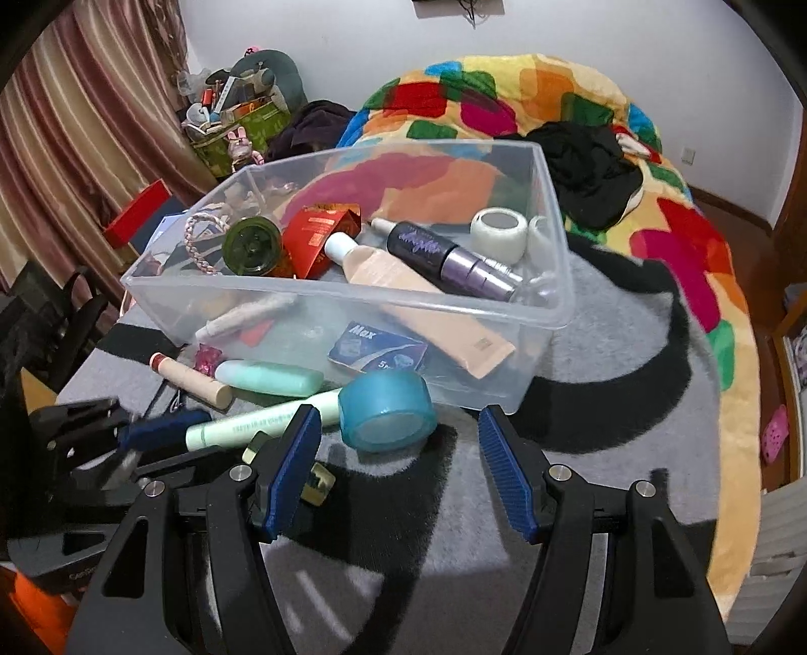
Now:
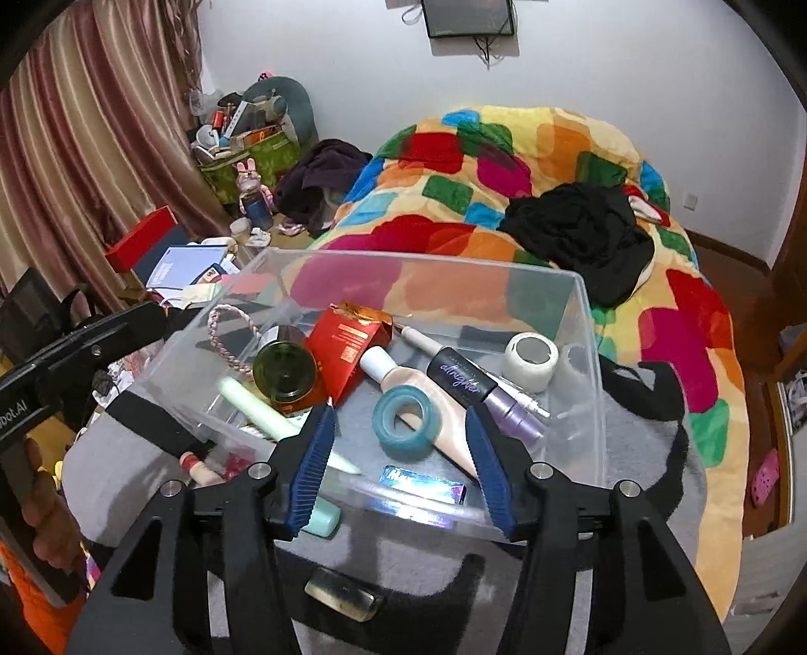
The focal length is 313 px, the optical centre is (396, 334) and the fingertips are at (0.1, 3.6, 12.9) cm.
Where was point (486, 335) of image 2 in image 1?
[455, 222]
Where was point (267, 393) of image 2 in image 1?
[236, 270]
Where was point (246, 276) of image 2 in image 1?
[223, 190]
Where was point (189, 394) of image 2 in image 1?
[165, 292]
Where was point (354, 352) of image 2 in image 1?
[321, 236]
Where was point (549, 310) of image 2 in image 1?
[516, 192]
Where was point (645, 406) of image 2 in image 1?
[634, 281]
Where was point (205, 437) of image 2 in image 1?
[181, 339]
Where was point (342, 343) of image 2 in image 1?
[310, 232]
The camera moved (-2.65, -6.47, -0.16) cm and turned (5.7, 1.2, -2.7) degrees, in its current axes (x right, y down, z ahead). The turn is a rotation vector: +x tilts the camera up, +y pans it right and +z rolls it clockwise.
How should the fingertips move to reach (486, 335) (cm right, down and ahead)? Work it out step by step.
Match in image 1: (455, 222)
Lens distortion: too large to triangulate
Depth by eye ≈ 24.0 cm
Right of the camera ≈ 7.1 cm
Down from the camera ≈ 0.1 cm
Offset = (right, down, depth) - fingertips = (7.1, 0.1, 24.0) - (0.1, 3.6, 12.9) = (7.0, -3.5, 11.1) cm
If I closed now, would that point be between the fingertips? no
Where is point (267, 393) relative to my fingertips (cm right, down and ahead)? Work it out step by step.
Match in image 1: (236, 270)
Lens distortion: too large to triangulate
Depth by eye ≈ 18.4 cm
Right of the camera ≈ -8.2 cm
Down from the camera ≈ 3.7 cm
Offset = (right, down, depth) - fingertips = (-8.2, 3.7, 18.4) - (0.1, 3.6, 12.9) = (-8.3, 0.1, 5.5) cm
If I closed now, would that point be between the fingertips? no
